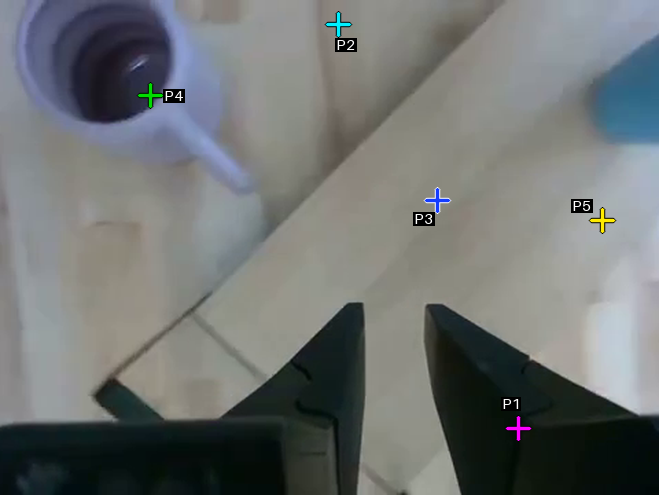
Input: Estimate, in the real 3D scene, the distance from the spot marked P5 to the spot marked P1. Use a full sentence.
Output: The direct distance between the spot marked P5 and the spot marked P1 works out to 313 mm.
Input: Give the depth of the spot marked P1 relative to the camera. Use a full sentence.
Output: The spot marked P1 appears at a camera distance of 62 mm.
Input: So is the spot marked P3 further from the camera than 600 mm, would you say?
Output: nope
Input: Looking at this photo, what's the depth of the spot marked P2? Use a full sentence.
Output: From the viewpoint of this photo, the spot marked P2 is 337 mm away.
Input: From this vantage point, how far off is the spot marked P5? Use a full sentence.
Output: From where the picture was taken, the spot marked P5 is about 316 mm away.
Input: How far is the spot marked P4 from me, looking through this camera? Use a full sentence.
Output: The photo places the spot marked P4 at a depth of 329 mm.
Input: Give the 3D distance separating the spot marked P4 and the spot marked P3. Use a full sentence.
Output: From the spot marked P4 to the spot marked P3 it is 218 mm.
